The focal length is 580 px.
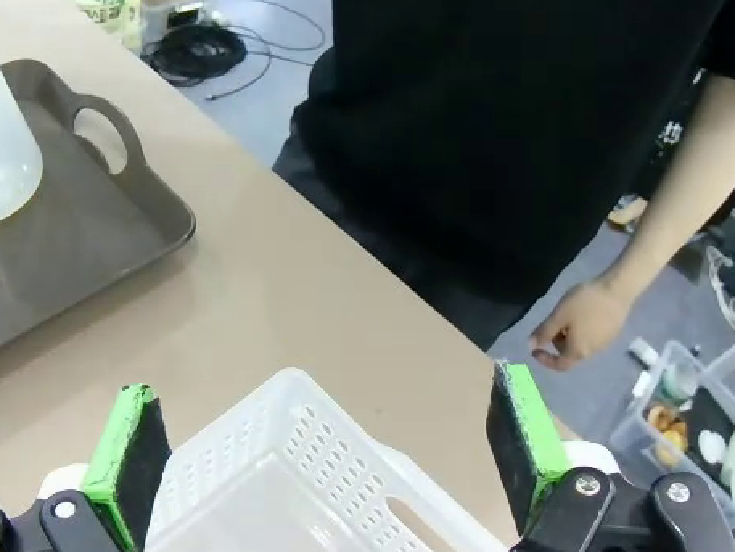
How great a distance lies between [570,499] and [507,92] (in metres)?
0.377

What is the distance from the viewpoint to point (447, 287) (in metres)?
0.606

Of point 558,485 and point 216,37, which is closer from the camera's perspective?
point 558,485

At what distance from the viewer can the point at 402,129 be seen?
49.1 cm

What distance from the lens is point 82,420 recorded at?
12.15 inches

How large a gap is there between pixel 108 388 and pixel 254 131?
162.5cm

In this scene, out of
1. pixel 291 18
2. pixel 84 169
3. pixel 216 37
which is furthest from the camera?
pixel 291 18

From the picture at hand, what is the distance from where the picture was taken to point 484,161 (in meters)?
0.471

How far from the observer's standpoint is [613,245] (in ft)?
6.300

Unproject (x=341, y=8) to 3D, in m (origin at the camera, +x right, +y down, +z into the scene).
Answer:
(-0.019, -0.232, 0.471)

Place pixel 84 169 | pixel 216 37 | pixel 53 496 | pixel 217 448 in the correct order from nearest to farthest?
pixel 53 496
pixel 217 448
pixel 84 169
pixel 216 37

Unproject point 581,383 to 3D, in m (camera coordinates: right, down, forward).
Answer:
(0.583, 0.293, 1.502)

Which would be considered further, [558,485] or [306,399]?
[306,399]

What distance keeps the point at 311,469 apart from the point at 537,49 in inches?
12.49

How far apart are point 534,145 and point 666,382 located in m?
1.221

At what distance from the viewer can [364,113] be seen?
51.6 cm

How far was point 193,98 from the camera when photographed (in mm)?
1870

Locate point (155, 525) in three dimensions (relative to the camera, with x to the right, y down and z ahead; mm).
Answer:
(-108, 132, 272)

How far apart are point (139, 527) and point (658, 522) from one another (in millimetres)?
100

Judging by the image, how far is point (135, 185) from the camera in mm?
412

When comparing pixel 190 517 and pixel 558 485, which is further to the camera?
pixel 190 517

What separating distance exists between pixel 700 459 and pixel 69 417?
1454 millimetres

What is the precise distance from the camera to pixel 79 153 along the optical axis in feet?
1.425
